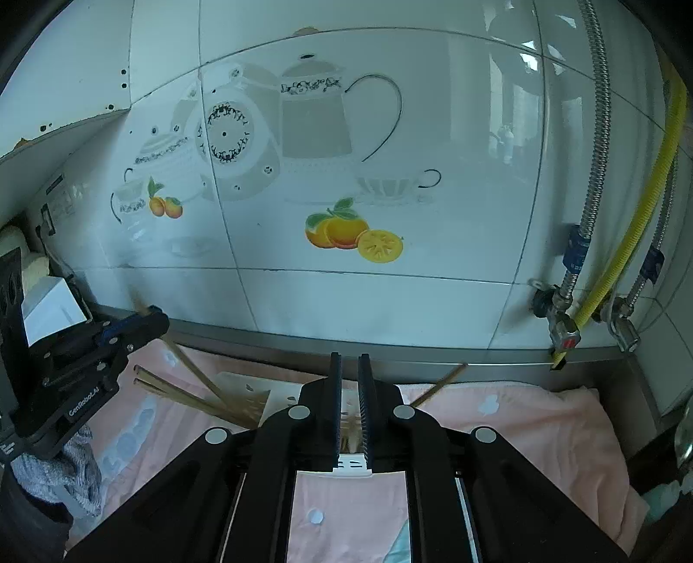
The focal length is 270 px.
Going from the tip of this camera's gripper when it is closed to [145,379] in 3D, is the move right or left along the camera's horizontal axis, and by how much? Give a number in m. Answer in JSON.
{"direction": "left", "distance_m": 0.178}

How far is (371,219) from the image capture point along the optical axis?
25.0 centimetres

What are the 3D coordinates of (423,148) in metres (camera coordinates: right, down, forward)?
(0.068, -0.127, 0.199)

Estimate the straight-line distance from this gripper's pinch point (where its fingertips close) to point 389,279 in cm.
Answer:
17.4

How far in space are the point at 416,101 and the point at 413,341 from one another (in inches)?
11.02

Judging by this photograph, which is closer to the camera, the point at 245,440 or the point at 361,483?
the point at 245,440

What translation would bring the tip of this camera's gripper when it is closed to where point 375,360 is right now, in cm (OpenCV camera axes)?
(3.8, 4.9, 20.8)

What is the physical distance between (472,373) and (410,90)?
0.335 metres

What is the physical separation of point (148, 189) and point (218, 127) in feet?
0.476

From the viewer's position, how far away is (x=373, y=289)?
0.983ft

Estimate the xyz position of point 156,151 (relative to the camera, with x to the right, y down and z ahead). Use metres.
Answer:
(-0.230, -0.174, 0.228)

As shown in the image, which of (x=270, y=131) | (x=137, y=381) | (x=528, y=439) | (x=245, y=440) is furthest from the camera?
(x=528, y=439)

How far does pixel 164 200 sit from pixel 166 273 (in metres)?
0.124

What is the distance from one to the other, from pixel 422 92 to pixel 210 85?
0.205m

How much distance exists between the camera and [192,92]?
18.4 cm

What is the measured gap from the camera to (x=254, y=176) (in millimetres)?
239

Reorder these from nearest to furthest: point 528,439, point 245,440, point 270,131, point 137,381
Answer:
point 245,440 → point 137,381 → point 270,131 → point 528,439

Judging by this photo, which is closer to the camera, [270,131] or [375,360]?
[270,131]

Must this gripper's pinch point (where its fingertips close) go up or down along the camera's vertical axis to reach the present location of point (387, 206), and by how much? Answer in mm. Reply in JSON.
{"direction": "up", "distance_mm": 120}

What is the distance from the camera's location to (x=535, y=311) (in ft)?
0.881

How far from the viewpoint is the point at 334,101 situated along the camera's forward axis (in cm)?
18.6

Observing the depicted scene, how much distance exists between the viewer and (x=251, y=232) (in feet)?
0.920

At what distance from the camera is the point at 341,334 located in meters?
0.354

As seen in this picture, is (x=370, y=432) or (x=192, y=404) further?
(x=192, y=404)

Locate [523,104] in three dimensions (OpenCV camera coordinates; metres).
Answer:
(0.156, -0.168, 0.149)

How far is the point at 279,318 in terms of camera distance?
0.355 meters

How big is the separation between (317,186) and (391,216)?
0.076m
